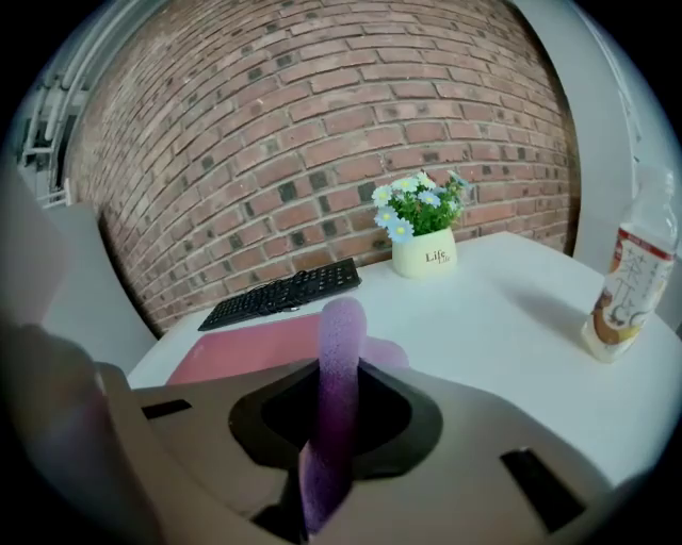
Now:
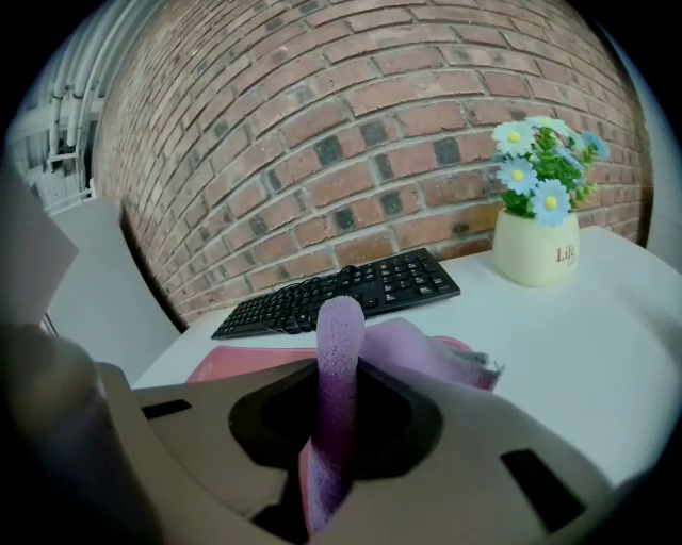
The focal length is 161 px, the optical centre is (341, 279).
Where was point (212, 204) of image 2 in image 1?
[197, 223]
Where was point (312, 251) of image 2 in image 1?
[276, 261]
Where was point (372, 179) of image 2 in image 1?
[316, 212]
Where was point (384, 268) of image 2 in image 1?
[322, 271]
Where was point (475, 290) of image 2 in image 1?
[375, 282]
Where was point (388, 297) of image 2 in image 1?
[320, 288]
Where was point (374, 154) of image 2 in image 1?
[318, 196]
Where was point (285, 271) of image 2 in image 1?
[255, 276]
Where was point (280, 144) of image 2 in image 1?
[254, 183]
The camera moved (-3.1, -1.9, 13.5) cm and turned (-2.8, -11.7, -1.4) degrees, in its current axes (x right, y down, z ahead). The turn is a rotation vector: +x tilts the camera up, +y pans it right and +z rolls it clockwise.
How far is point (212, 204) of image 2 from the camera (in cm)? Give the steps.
Same point in image 1: (197, 223)
Lens distortion: too large to triangulate
Depth ≈ 30.3 cm
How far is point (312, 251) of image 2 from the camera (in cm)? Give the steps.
Same point in image 1: (276, 261)
Lens distortion: small
Corrected for the turn = (276, 261) rotated by (2.8, 11.7, 1.4) degrees = (312, 253)
Shift in y = 253 - 251 = 2 px, too small to triangulate
Depth ≈ 31.7 cm
